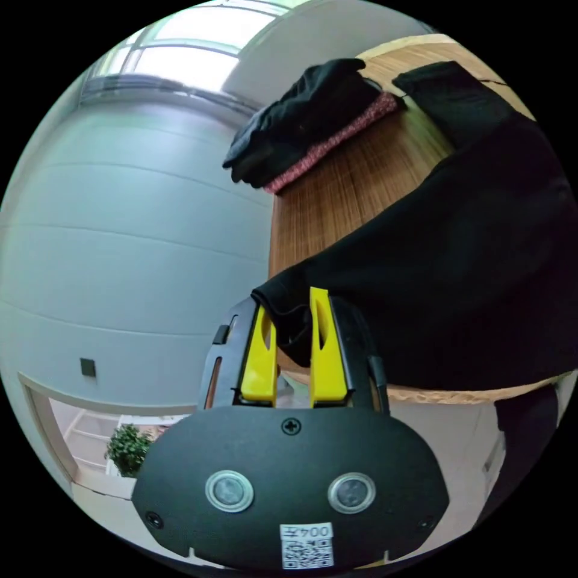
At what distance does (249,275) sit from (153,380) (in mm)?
1408

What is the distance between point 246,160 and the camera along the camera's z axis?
2.203 feet

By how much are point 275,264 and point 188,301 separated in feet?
3.254

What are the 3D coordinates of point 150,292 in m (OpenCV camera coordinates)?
(-1.195, -0.022, 1.154)

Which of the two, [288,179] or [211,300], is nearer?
[288,179]

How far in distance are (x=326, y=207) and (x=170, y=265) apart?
138.9 centimetres

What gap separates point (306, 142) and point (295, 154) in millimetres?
86

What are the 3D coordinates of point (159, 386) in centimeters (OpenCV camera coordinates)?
(-112.4, 79.1, 107.0)

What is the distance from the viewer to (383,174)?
1.614 feet

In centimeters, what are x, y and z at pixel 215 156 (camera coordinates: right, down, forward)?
(-101.8, -188.3, 172.6)

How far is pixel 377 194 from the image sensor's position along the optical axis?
0.513 m

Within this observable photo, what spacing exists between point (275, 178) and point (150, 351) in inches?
62.74

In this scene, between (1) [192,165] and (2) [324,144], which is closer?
(2) [324,144]

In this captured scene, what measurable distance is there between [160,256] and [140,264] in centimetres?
19.9

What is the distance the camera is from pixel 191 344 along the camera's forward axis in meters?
1.316

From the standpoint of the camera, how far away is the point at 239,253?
1769 mm

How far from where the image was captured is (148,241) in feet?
3.859

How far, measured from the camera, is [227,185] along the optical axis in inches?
70.43

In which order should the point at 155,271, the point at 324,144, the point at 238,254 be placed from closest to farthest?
1. the point at 324,144
2. the point at 155,271
3. the point at 238,254

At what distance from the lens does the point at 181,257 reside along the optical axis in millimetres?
1370

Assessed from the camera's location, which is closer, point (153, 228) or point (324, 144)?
point (324, 144)

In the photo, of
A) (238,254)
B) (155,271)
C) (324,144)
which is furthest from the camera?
(238,254)

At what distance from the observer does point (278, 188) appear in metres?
0.899
